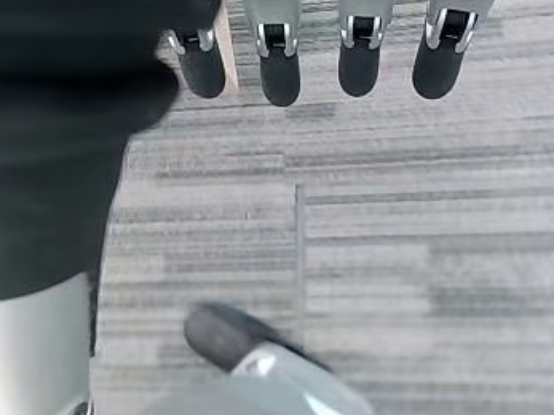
**Question:** Is the separation between the spot at (404, 141) and the camera under 30cm? Answer yes or no.
**Answer:** no

**Question:** Is the separation between the spot at (484, 249) and the camera under 80cm? Answer yes or no.
**Answer:** yes

**Question:** Is the separation between the spot at (407, 147) and the camera under 30cm? Answer yes or no.
**Answer:** no

**Question:** Is the separation between the spot at (278, 272) and the camera under 40cm? Answer yes or no.
**Answer:** no

**Question:** Is the separation between the spot at (64, 307) and the camera under 4cm? Answer yes or no.
**Answer:** no

**Question:** Is the separation between the spot at (217, 332) and the camera under 84cm? Answer yes or no.
**Answer:** yes

**Question:** Tell me how far into the scene the spot at (82, 248) sits, measured from the camera.
**Answer:** about 7.2cm

**Question:** Distance between the spot at (217, 332) and the spot at (278, 272) please
**Answer:** about 9.1cm

